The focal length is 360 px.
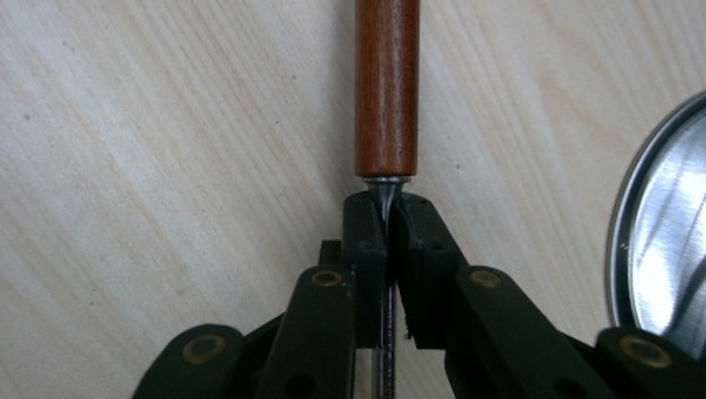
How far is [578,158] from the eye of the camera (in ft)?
0.441

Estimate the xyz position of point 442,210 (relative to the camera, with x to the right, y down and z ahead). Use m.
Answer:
(0.031, 0.003, 0.124)

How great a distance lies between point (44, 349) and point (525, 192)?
6.19 inches

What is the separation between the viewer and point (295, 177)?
11.2cm

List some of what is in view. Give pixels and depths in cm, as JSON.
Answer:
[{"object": "light wooden worktop", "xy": [167, 167], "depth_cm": 10.3}, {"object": "wooden handle", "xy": [385, 82], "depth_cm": 8.3}, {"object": "metal stand", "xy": [665, 225], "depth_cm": 14.2}]

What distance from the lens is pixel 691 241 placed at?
0.145 meters

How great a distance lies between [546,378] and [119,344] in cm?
10.9

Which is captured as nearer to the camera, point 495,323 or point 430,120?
point 495,323

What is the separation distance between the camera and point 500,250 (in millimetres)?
130

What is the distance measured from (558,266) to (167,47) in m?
0.151

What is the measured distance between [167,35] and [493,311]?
0.109 meters

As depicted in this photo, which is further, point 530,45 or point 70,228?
point 530,45

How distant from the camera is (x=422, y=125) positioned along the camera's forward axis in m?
0.120

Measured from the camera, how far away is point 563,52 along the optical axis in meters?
0.130

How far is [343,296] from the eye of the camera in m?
0.067

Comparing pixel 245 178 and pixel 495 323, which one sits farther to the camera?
pixel 245 178

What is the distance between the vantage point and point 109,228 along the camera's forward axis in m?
0.101

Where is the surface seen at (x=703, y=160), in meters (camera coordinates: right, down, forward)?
(0.140, -0.016, 0.143)
